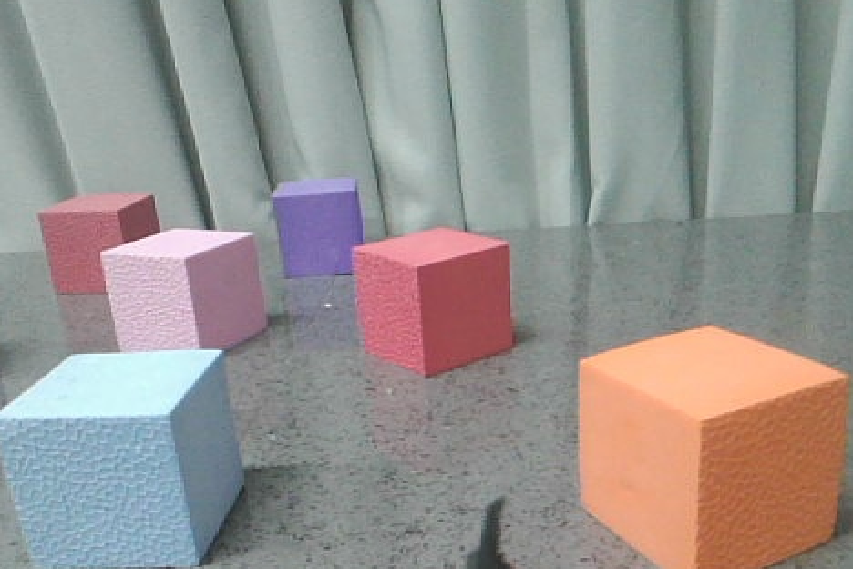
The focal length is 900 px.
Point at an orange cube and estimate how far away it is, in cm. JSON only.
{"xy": [711, 449], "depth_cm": 26.1}
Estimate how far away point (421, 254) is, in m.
0.459
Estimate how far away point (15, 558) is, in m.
0.326
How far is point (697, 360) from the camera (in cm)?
29.6
